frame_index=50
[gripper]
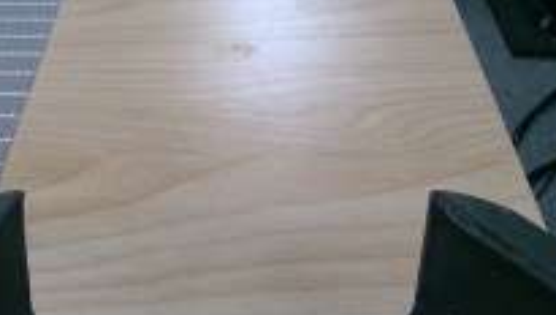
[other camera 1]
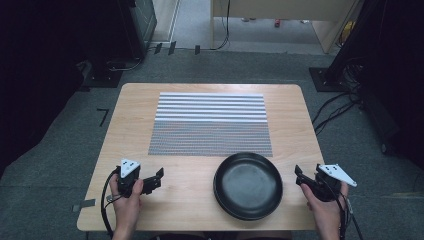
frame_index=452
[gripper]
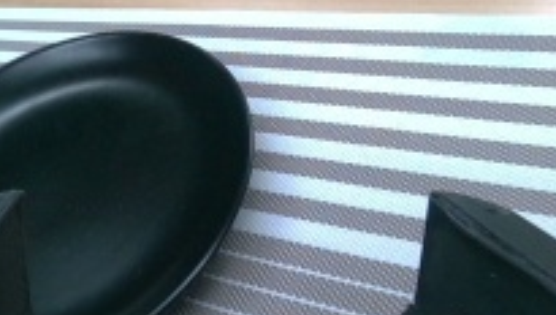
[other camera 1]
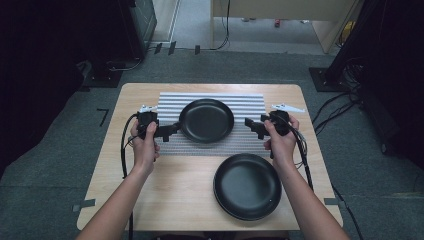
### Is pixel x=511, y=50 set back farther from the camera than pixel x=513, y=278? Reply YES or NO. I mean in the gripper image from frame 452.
YES

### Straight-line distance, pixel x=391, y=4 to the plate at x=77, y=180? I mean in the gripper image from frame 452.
0.193 meters

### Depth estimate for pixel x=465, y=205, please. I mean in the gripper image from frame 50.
0.096 meters

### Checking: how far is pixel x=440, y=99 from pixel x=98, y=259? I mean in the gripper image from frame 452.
0.171 meters

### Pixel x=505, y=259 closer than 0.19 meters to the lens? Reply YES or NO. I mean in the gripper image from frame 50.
YES

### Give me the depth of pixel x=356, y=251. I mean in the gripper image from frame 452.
0.241 meters

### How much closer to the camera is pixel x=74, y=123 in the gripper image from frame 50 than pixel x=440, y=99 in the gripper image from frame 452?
0.069 meters

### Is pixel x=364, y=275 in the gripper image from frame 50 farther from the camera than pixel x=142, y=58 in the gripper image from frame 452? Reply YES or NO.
NO

